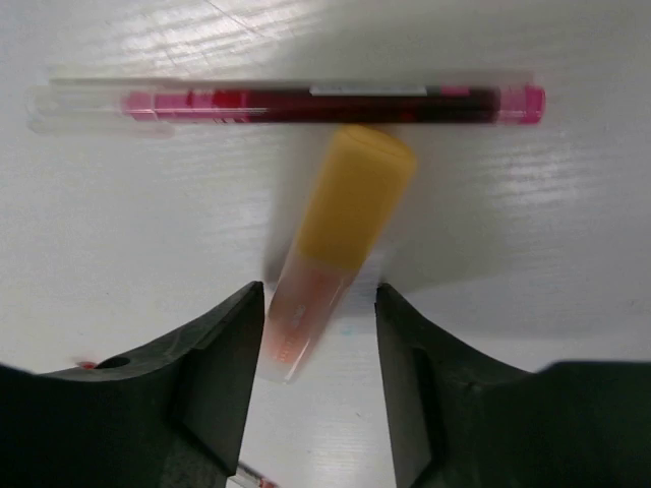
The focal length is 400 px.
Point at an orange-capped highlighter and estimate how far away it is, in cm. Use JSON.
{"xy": [369, 167], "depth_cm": 10.2}
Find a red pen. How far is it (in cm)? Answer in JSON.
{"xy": [59, 107], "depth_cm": 12.1}
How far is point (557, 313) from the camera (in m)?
0.142
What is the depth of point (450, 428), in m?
0.067
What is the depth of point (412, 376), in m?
0.095
